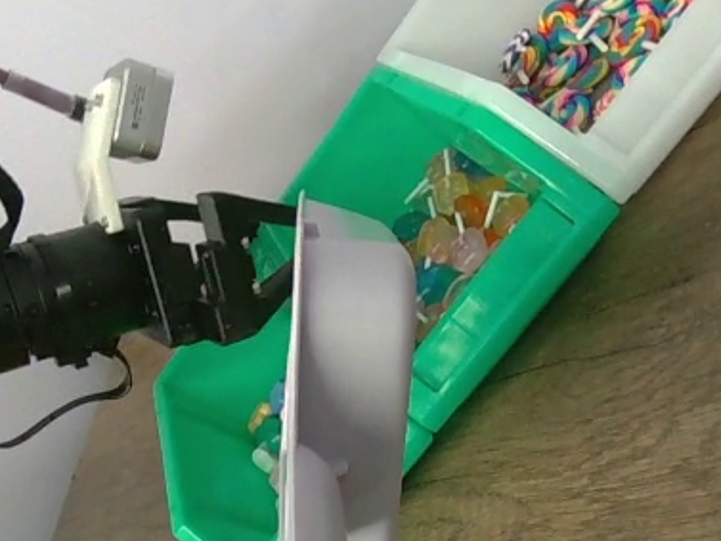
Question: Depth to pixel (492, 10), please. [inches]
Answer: ~17.4 in.

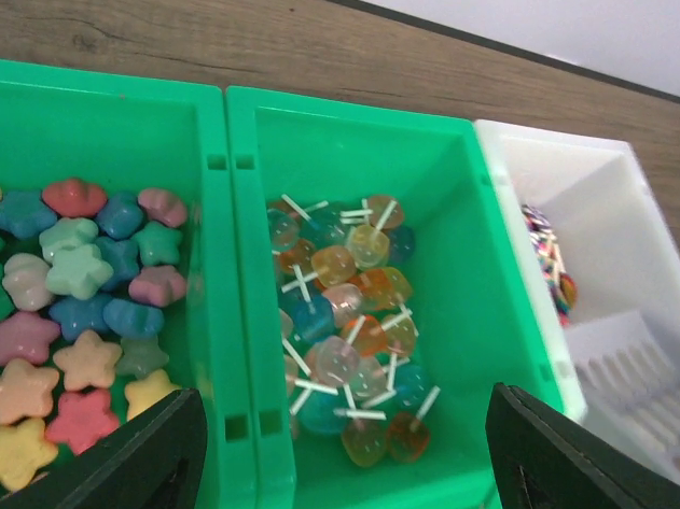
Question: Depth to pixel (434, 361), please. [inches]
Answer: ~8.8 in.

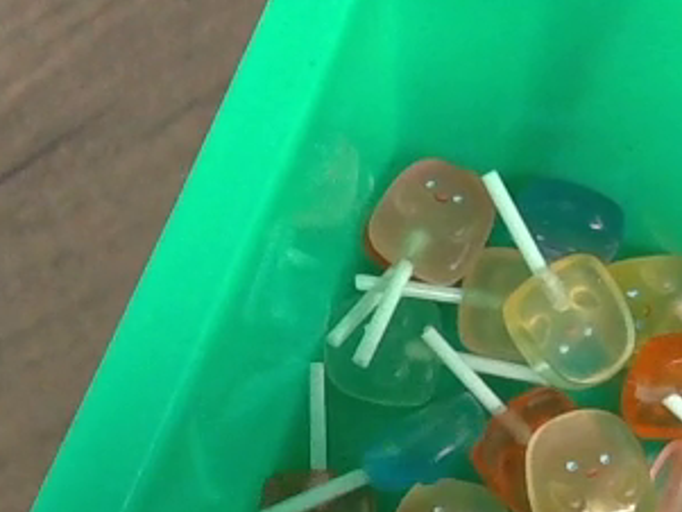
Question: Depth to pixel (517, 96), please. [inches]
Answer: ~5.4 in.

